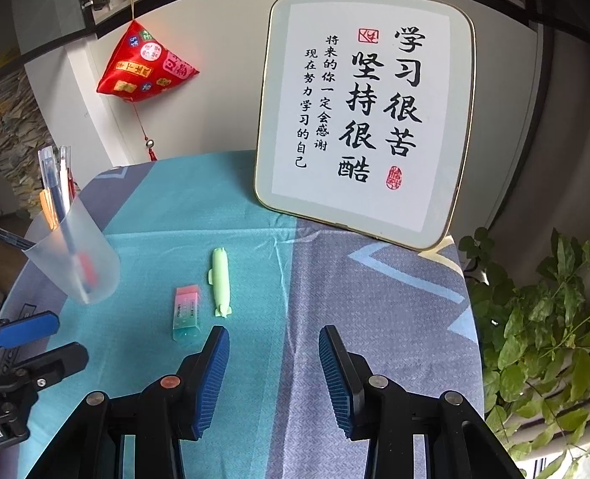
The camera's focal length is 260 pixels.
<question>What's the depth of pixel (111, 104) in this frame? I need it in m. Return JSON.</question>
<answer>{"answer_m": 0.511}</answer>
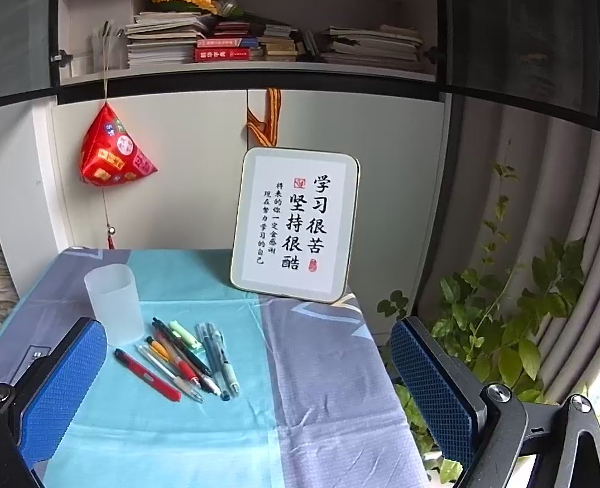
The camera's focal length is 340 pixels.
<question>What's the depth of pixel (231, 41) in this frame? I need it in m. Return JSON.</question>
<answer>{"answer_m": 0.700}</answer>
